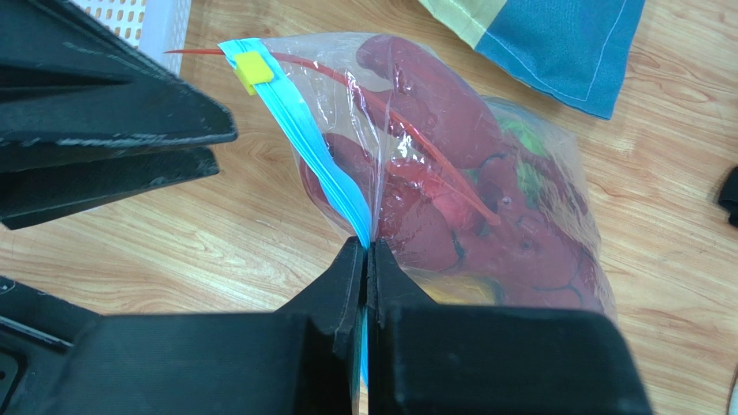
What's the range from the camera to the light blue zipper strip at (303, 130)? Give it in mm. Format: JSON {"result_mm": 130}
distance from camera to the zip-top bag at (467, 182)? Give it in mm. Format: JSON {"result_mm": 165}
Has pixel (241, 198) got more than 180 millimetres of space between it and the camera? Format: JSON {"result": true}
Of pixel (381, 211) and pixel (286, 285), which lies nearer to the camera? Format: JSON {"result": "pixel (381, 211)"}
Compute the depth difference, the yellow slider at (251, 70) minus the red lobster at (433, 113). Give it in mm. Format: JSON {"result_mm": -35}
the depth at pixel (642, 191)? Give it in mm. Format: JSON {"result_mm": 322}
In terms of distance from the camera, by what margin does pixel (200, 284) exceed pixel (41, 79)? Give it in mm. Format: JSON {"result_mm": 213}
